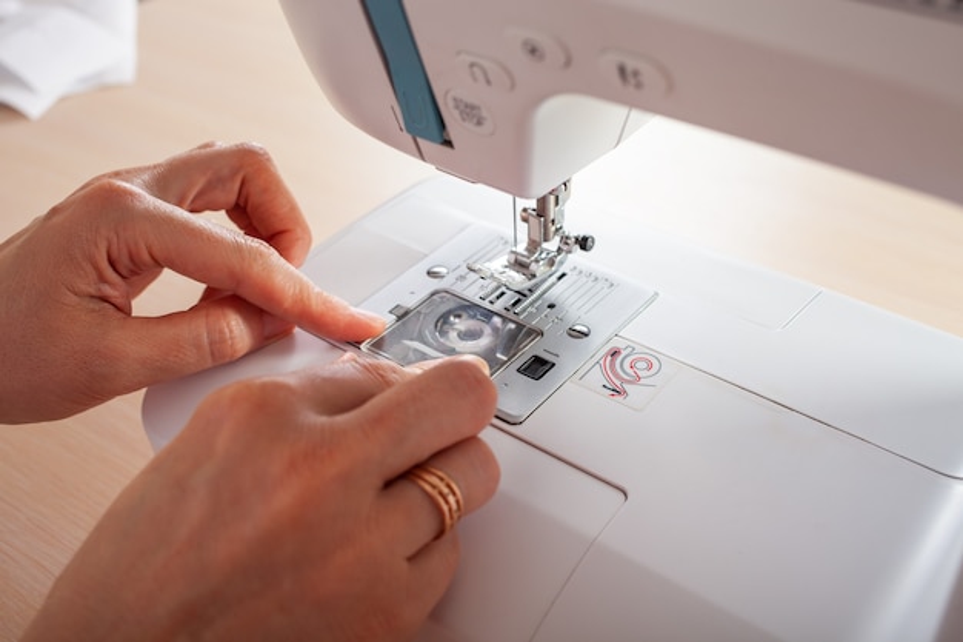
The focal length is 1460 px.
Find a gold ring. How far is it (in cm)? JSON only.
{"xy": [439, 494], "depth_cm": 39.1}
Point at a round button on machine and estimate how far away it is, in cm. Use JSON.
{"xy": [539, 48], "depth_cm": 38.8}
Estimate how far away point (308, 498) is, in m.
0.376
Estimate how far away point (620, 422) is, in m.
0.436
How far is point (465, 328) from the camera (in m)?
0.473
